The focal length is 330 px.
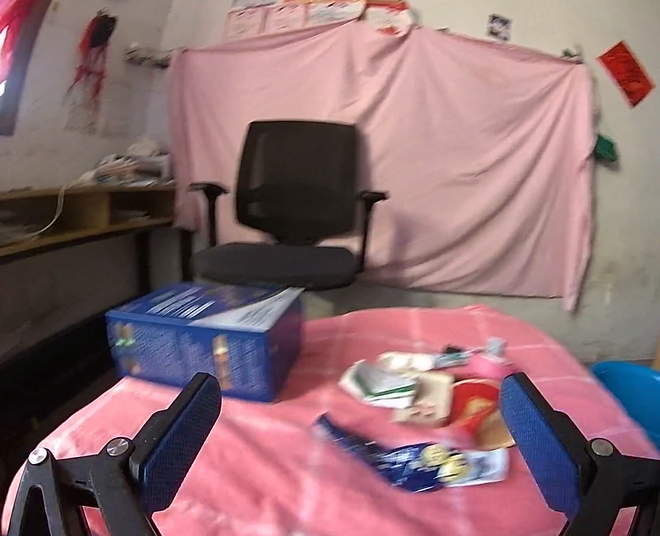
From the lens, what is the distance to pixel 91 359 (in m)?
1.155

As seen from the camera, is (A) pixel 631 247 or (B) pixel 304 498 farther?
(A) pixel 631 247

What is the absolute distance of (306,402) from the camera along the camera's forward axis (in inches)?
11.12

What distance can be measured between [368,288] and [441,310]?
889 millimetres

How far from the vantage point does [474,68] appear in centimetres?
111.5

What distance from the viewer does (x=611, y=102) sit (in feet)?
3.327

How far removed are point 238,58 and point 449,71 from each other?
92.5 centimetres

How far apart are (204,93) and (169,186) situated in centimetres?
47.3

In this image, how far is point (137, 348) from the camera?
0.286 m

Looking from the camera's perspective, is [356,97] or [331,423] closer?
[331,423]

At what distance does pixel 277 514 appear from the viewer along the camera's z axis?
0.531 feet

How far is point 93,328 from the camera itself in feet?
3.973

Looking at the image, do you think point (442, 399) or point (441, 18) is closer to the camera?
point (442, 399)

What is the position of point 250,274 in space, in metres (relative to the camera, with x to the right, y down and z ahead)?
(-0.208, 0.017, 0.847)

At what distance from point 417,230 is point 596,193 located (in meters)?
0.911

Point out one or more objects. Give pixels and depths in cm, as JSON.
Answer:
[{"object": "blue box", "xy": [205, 338], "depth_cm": 27.3}, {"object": "blue wrapper", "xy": [409, 462], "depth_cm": 19.7}, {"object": "pink checked cloth", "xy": [269, 511], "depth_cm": 16.4}, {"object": "black office chair", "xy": [291, 209], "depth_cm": 124.0}]

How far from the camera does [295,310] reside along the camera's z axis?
36.0 centimetres

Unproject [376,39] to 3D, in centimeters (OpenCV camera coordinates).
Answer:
(17.5, -97.9, 115.4)
